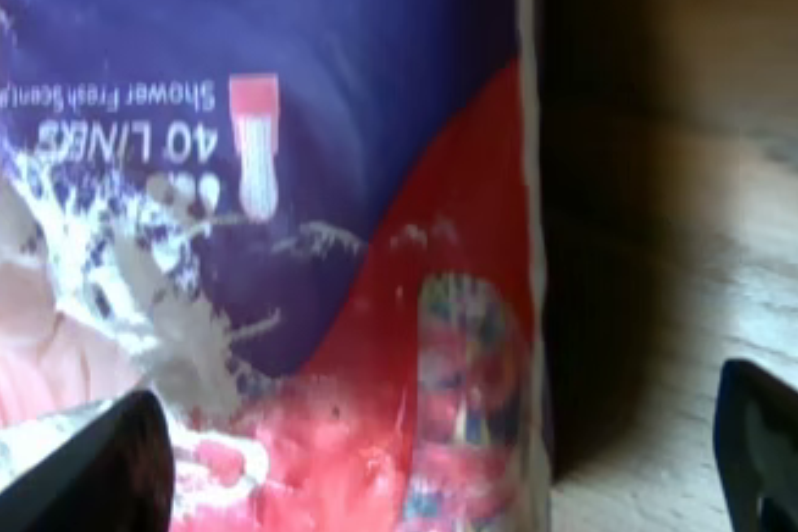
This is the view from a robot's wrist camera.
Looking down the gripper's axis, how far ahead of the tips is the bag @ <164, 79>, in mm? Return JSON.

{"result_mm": 20}

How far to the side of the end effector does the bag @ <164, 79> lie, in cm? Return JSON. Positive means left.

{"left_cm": 3.1}

